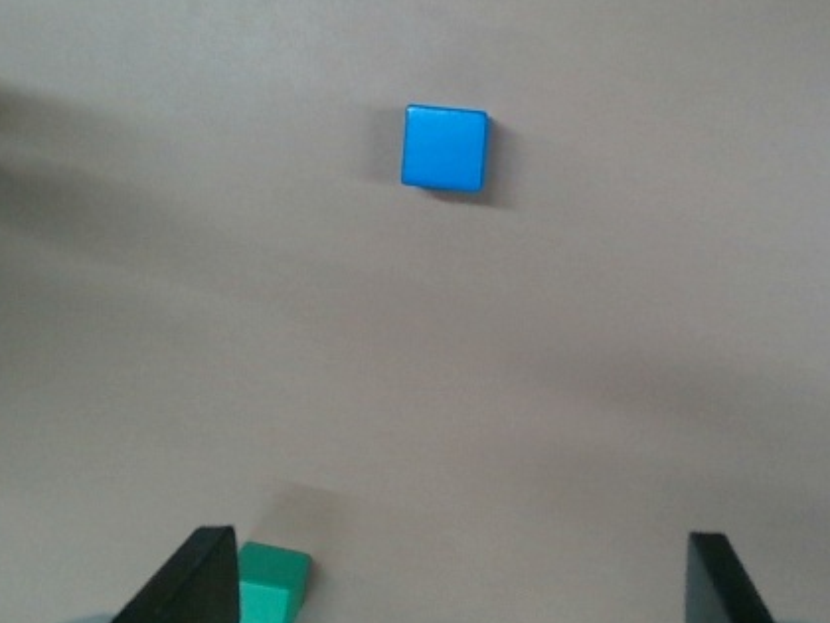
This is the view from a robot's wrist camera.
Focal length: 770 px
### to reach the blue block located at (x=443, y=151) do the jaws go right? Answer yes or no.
No.

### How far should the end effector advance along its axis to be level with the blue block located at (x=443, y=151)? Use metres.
About 0.323 metres.

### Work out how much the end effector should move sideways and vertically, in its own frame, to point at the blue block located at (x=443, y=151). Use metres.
0.034 metres left, 0.098 metres up.

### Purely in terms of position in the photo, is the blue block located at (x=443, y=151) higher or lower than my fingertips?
Higher.

